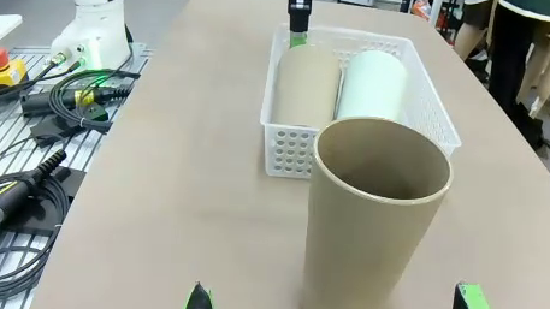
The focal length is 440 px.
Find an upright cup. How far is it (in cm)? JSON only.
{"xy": [376, 226], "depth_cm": 24.2}
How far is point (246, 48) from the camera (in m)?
0.738
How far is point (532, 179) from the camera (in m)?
0.550
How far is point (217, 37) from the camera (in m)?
0.761
